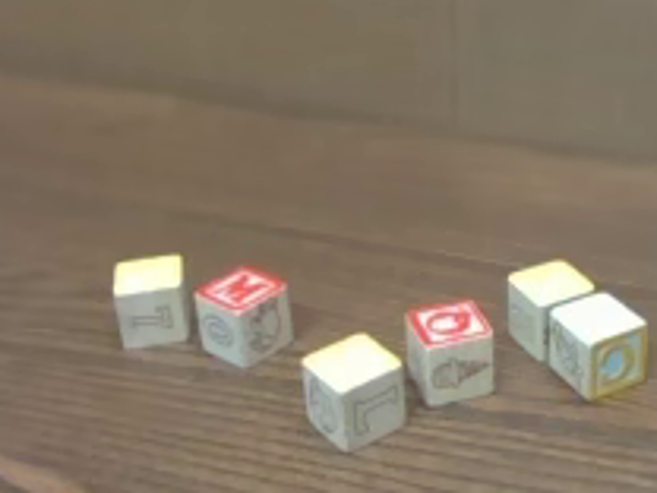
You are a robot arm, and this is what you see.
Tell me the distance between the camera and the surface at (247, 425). about 43.5 centimeters
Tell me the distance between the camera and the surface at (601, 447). about 39.5 centimeters
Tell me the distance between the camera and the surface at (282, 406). about 44.3 centimeters
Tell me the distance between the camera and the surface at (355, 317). about 49.9 centimeters
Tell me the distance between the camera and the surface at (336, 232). about 58.5 centimeters
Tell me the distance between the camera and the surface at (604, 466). about 38.5 centimeters
